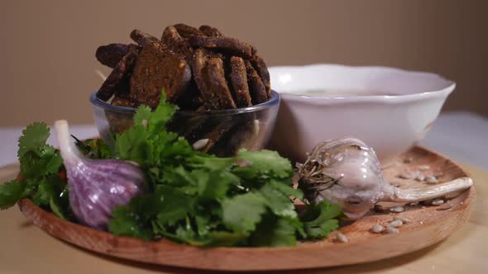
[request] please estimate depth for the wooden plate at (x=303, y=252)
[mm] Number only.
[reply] 523
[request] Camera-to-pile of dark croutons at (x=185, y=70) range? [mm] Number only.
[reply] 589
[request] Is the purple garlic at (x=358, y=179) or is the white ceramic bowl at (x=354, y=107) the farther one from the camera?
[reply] white ceramic bowl
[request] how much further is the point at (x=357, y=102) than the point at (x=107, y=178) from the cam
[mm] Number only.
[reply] 115
